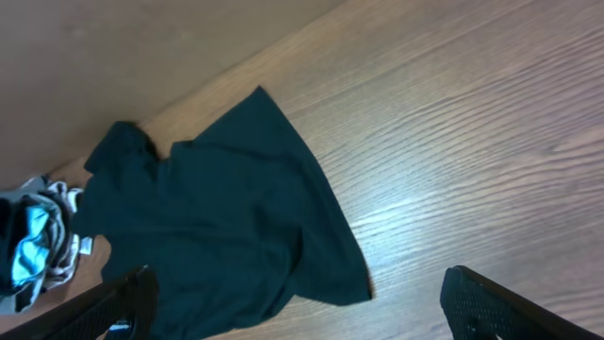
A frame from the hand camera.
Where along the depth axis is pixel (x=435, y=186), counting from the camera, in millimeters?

432 millimeters

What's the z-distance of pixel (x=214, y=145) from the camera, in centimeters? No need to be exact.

58 centimeters

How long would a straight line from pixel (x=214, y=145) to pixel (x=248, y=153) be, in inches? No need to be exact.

3 inches

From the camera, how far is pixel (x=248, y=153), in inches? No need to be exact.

22 inches

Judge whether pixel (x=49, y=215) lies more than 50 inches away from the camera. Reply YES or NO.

NO

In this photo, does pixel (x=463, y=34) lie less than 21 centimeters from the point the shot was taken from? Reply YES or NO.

NO

